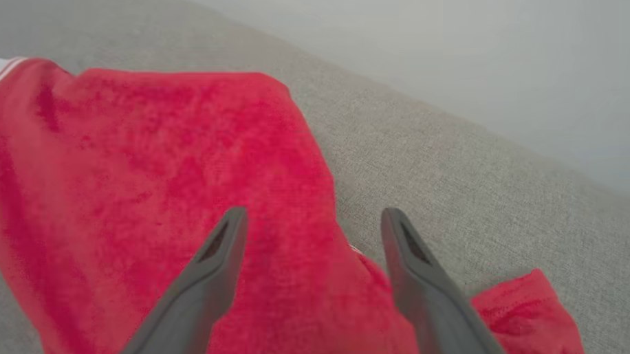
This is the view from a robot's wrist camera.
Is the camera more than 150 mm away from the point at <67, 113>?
Yes.
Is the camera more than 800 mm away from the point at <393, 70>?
No.
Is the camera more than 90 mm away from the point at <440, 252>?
Yes.
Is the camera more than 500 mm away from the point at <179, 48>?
No.
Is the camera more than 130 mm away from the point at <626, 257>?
Yes.
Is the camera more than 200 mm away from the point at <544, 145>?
Yes.
